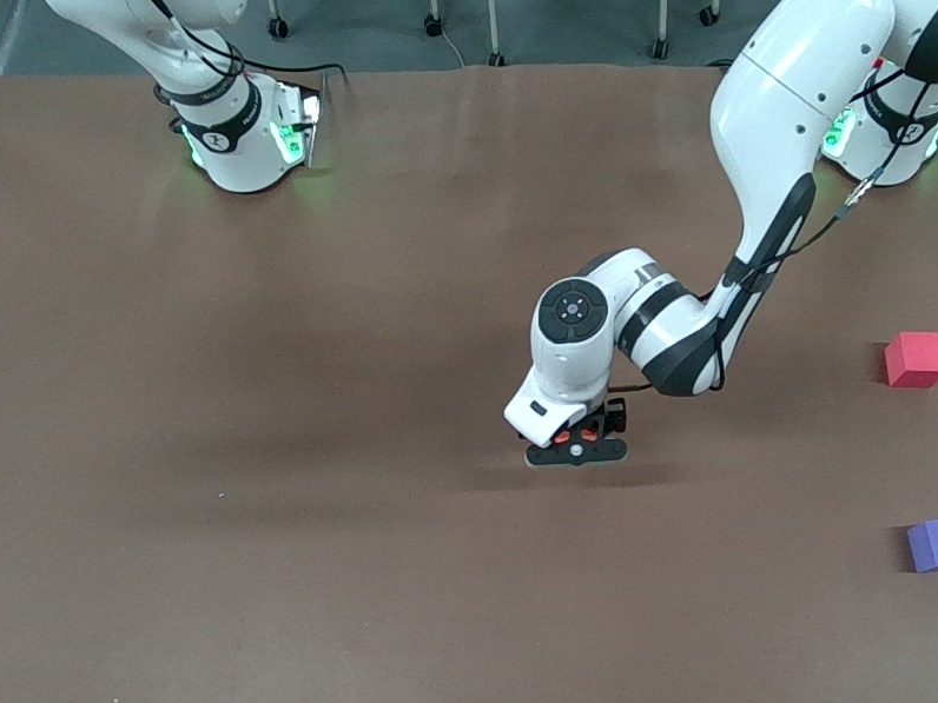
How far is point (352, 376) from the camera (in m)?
1.175
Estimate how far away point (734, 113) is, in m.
0.710
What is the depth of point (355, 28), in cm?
247.3
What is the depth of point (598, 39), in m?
2.448
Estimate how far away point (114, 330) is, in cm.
120.7
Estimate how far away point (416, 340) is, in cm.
119.4
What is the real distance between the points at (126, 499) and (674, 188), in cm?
96.5
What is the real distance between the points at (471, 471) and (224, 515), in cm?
35.5
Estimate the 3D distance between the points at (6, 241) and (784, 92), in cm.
125.0
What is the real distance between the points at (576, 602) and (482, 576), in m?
0.134
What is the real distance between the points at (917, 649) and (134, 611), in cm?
104.7
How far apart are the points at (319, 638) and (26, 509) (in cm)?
47.5
